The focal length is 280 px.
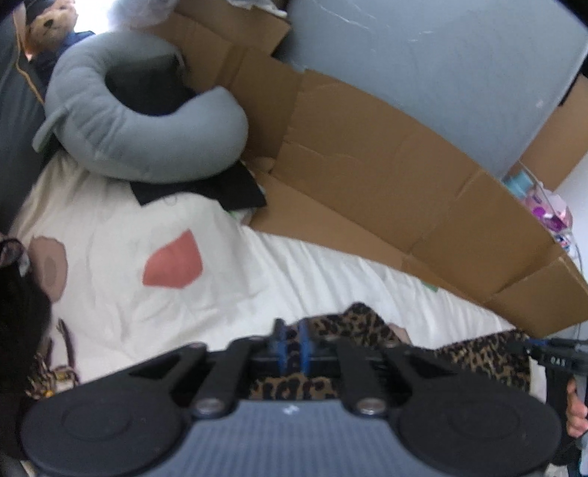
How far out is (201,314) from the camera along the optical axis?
0.964 ft

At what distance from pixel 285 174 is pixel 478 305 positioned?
444mm

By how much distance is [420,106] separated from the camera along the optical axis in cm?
34.5

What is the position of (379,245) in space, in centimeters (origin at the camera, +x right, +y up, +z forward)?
(15.2, -1.1, 47.9)

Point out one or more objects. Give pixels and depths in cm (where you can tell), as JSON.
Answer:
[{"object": "leopard-print garment", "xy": [352, 325], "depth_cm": 33.1}, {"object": "teddy bear", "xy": [47, 25]}, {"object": "large flattened cardboard box", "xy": [386, 172], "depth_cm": 40.6}, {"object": "black cloth", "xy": [204, 189], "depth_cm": 34.6}, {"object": "grey neck pillow", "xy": [118, 121], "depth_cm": 25.1}]

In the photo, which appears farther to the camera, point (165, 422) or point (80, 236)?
point (80, 236)

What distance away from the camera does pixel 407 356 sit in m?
0.083

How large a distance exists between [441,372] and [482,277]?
43.3cm

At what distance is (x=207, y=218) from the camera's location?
0.319 metres

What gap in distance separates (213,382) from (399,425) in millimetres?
49

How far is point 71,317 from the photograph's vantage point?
23.1 cm

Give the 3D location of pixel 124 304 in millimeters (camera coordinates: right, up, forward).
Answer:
(-182, -68, 251)

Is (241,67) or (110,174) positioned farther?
(241,67)

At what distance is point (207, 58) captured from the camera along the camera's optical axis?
0.401 m

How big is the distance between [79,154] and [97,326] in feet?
0.664

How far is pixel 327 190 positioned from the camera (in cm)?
48.2

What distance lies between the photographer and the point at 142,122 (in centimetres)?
27.0

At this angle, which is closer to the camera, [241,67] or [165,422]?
[165,422]
